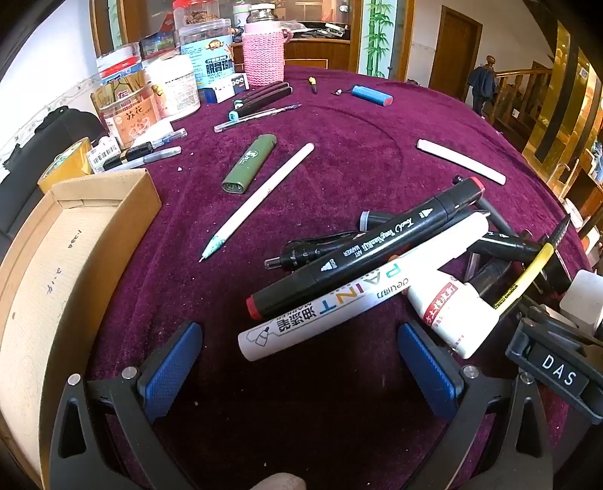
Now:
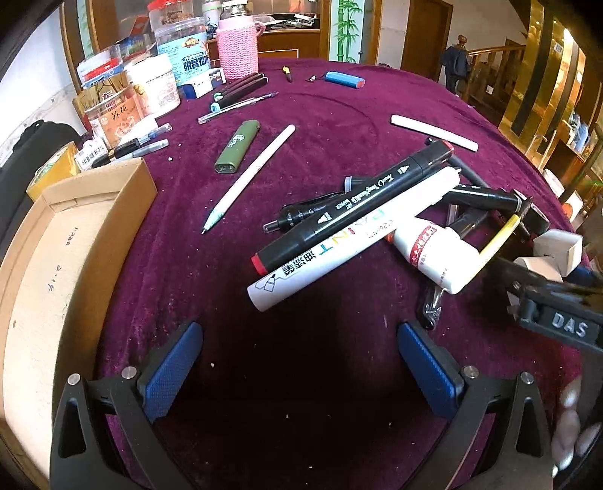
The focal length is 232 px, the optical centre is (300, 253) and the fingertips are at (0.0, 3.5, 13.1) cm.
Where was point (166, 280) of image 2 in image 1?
[158, 307]
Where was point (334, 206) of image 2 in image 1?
[342, 253]
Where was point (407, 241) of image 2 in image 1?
[423, 299]
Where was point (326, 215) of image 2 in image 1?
[331, 263]
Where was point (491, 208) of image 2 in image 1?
[515, 259]
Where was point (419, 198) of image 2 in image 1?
[442, 251]
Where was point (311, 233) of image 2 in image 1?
[313, 282]
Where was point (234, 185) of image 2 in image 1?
[241, 208]
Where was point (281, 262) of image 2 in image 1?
[278, 311]
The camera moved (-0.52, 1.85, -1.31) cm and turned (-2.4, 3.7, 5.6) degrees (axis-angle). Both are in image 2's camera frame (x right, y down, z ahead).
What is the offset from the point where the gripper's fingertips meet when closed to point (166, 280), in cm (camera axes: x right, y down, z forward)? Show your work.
In image 1: (158, 307)
Lens distortion: too large to triangulate
Depth ≈ 12.4 cm
Right of the camera ≈ -8.2 cm
Down from the camera ≈ 1.6 cm
From the fingertips = (right, down, depth) − fingertips = (-8.2, 1.6, 12.4) − (0.0, 3.5, 13.1) = (-8.2, -1.9, -0.7) cm
Between the fingers? no
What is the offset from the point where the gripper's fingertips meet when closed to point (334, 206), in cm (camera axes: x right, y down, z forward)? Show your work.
In image 1: (342, 253)
Lens distortion: small
Corrected for the turn = (342, 253) rotated by (2.4, -3.7, -5.6) degrees = (326, 240)
Parallax in y = 240 − 206 = 34 px
Pixels from centre = 240 − 253 = -13 px
Depth = (focal length × move down − pixels from centre × move ahead) / parallax = (232 × 1.85 − (-13) × (-1.31)) / 34 = (429.2 − 17.03) / 34 = 412.17 / 34 = 12.1 cm
Right of the camera = (x − centre x) × depth / focal length = (334 − 300) × 12.1 / 232 = 1.8 cm
Down from the camera = (y − centre y) × depth / focal length = (206 − 253) × 12.1 / 232 = -2.5 cm
From the fingertips = (right, down, depth) − fingertips = (1.8, -2.5, 12.1) − (0.0, 3.5, 13.1) = (1.8, -6.0, -1.0) cm
Between the fingers? no
